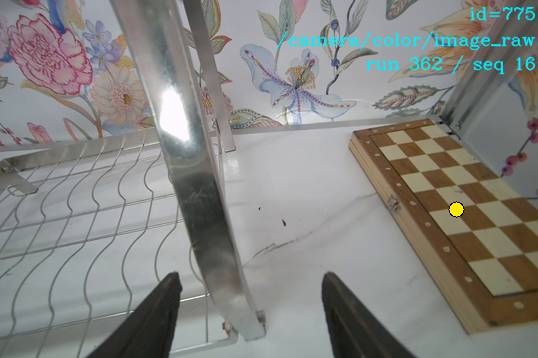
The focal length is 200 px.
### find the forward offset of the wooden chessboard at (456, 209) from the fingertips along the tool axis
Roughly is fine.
11 cm

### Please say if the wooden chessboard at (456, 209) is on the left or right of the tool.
right

